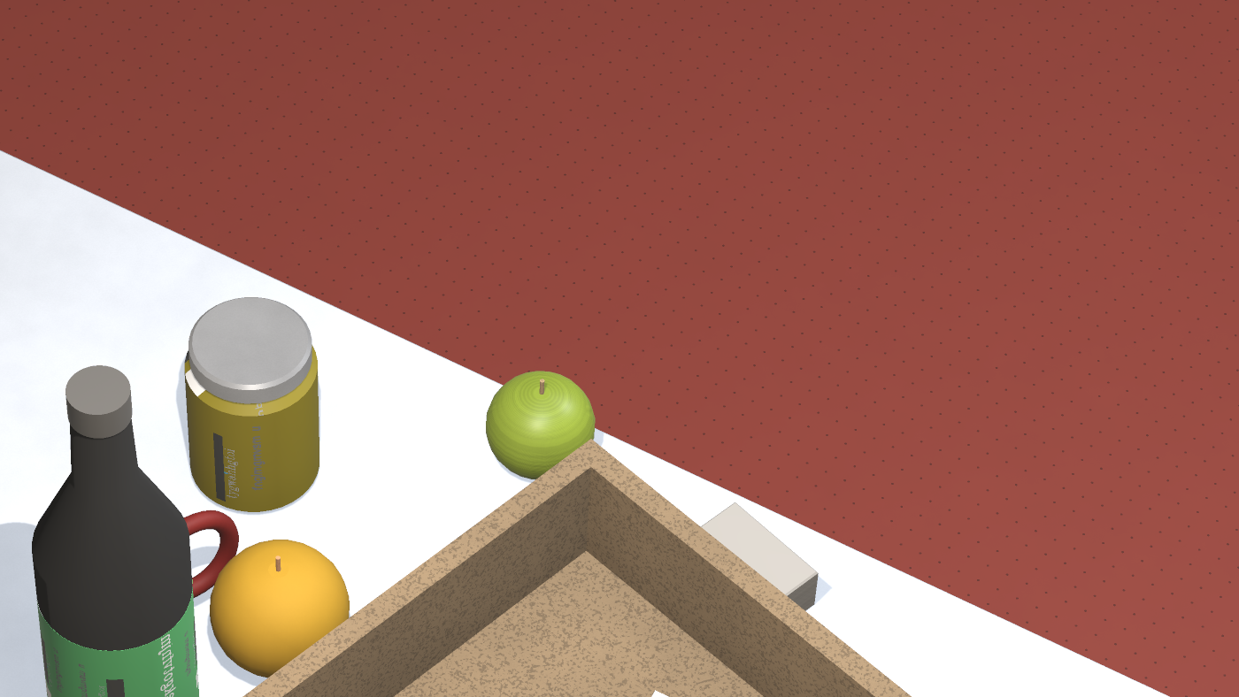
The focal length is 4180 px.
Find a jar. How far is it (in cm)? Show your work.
Pixel: (252, 404)
Opposite edges: (248, 297), (255, 511)
Size in pixels = sqrt((255 - 248)^2 + (511 - 297)^2) = 214 px
True size ≈ 12.0 cm
Depth = focal length * true size / size in pixels = 4180 * 12.0 / 214 = 234.4 cm
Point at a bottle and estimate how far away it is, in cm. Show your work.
Pixel: (112, 562)
Opposite edges: (33, 538), (186, 528)
Size in pixels = sqrt((186 - 33)^2 + (538 - 528)^2) = 153 px
True size ≈ 7.3 cm
Depth = focal length * true size / size in pixels = 4180 * 7.3 / 153 = 199.4 cm
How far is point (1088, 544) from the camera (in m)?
3.045
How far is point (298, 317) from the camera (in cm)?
222.1
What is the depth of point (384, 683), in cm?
217.3
